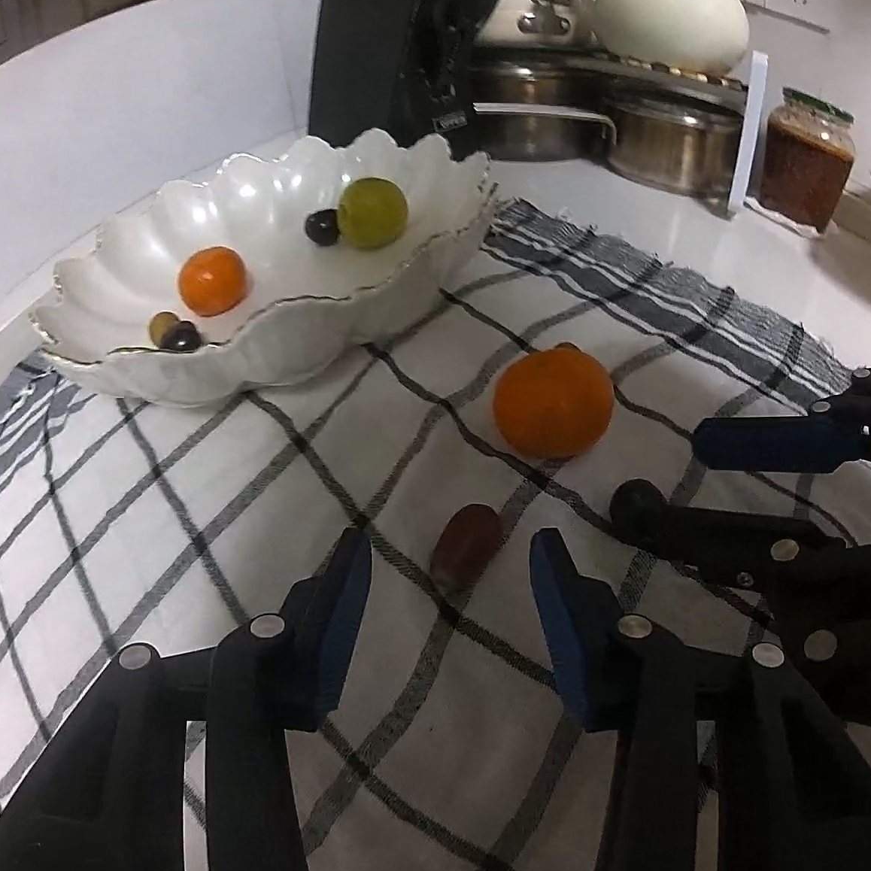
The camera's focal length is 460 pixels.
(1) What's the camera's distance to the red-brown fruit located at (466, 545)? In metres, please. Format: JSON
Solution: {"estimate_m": 0.147}
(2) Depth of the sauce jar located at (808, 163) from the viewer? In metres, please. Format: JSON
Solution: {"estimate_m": 0.294}
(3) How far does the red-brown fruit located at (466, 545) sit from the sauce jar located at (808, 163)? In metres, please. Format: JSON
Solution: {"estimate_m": 0.473}
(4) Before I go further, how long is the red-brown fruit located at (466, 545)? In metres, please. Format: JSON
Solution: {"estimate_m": 0.033}
